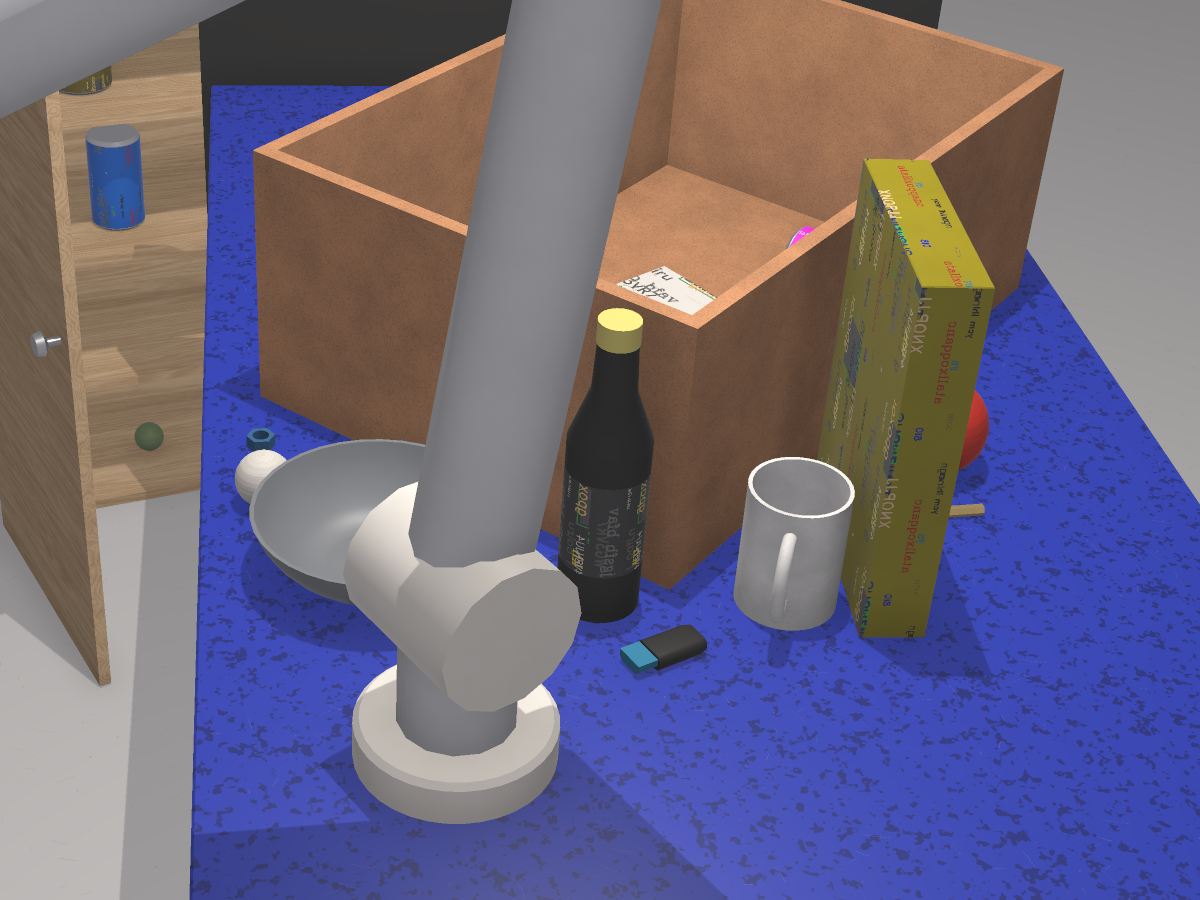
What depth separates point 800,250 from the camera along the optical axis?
56.51 inches

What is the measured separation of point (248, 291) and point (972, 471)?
2.139 feet

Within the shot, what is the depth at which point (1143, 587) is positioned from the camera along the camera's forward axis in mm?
1496

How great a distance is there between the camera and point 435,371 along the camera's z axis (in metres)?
1.50

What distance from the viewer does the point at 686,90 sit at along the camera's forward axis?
1.98m

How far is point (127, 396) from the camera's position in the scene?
9.314ft

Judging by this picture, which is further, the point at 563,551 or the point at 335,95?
the point at 335,95

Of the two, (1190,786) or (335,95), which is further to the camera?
(335,95)

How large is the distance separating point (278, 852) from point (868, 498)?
1.556 ft

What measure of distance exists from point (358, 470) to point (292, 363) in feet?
0.46

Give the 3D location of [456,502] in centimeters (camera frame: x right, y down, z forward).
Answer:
(-8.3, 3.0, 115.1)

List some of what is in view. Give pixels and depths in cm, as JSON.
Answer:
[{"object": "nut", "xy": [260, 439], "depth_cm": 157.7}, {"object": "plug", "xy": [664, 649], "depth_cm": 137.7}]

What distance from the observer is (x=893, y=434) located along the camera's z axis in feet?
4.37

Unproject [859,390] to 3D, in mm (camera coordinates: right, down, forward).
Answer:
(185, -42, 1425)

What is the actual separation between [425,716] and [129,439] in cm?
166.3

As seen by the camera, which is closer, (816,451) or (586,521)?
(586,521)

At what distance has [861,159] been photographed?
1.90 meters

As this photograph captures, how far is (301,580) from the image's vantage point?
1370 millimetres
